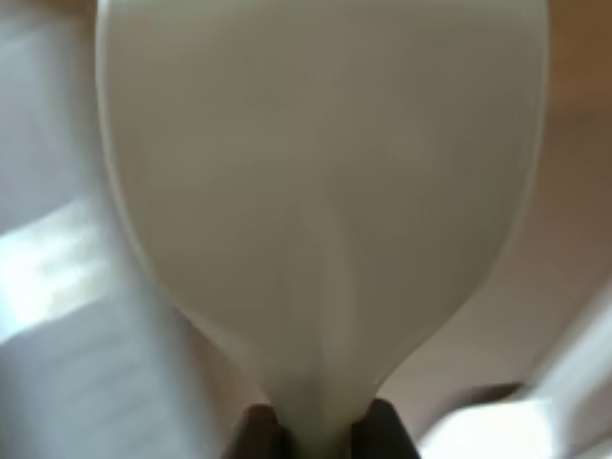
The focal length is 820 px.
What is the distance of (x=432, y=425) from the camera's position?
33.3 centimetres

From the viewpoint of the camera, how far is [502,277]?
320 millimetres

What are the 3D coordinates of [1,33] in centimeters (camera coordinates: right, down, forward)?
(-14.0, -9.0, 36.8)

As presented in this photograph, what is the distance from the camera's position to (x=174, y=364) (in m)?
0.365

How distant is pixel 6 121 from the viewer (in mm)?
385

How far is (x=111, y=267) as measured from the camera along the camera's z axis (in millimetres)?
370

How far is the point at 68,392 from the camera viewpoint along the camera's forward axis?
0.378 metres

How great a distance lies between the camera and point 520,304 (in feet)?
1.045

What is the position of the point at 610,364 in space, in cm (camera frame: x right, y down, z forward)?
(11.4, 5.0, 31.0)

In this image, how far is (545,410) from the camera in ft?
1.044

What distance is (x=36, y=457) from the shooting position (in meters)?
0.382
